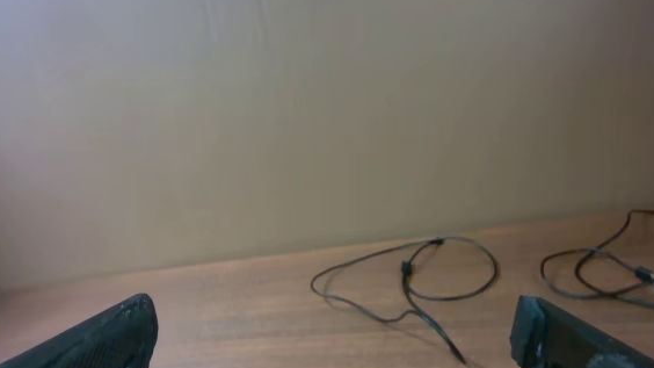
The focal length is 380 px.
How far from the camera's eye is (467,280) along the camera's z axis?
48.1 cm

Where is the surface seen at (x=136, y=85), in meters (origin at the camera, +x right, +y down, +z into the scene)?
(-0.337, -0.175, 0.671)

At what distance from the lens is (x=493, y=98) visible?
555 millimetres

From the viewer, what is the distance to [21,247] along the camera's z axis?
857mm

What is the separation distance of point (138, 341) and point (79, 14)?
755 mm

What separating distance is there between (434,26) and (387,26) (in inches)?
2.67

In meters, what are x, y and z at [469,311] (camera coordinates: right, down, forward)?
(0.163, 0.146, 0.426)

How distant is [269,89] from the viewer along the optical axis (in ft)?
2.047

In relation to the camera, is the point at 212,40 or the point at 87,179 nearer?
the point at 212,40

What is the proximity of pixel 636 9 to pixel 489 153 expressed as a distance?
265 millimetres

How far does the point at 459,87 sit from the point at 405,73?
0.279 feet

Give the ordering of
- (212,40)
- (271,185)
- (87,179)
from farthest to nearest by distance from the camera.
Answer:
(87,179) → (271,185) → (212,40)

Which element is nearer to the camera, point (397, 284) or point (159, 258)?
point (397, 284)

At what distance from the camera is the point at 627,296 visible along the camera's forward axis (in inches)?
15.05

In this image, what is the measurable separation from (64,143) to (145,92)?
219mm

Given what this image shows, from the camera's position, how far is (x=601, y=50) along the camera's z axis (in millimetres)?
504

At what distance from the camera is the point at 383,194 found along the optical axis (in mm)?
643

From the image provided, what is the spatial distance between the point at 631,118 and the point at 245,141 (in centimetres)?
60.2

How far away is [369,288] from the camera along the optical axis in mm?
525

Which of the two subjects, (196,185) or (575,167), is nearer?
(575,167)

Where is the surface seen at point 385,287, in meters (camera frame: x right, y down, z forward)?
(0.081, 0.141, 0.515)

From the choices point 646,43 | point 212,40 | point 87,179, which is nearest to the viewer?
point 646,43

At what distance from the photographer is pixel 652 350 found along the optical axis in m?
0.318
